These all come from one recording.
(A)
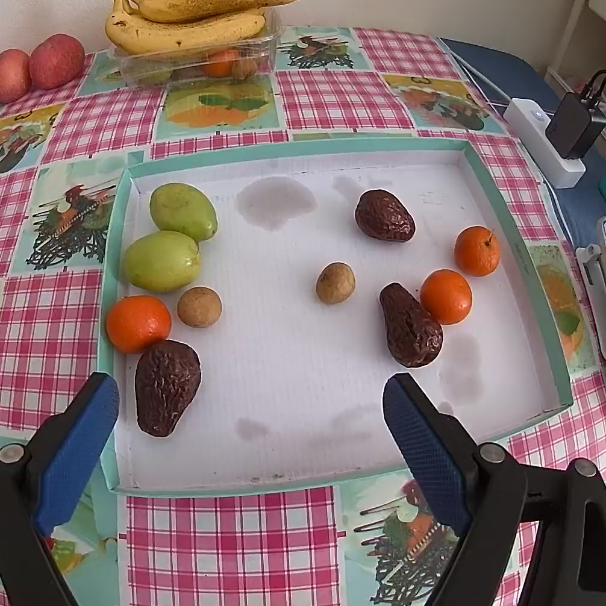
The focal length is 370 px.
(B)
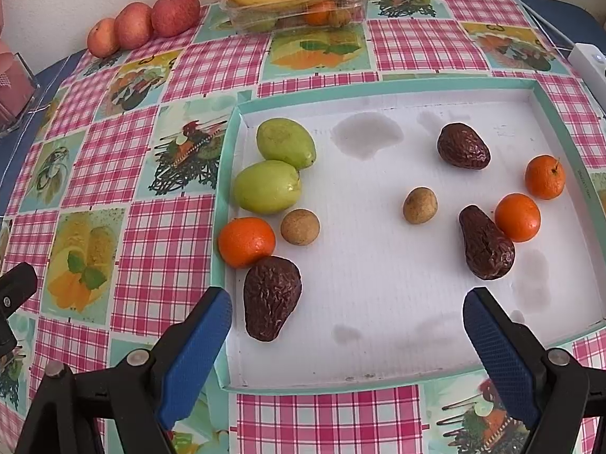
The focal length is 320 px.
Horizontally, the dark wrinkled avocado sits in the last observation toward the right.
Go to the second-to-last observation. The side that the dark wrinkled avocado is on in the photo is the left.
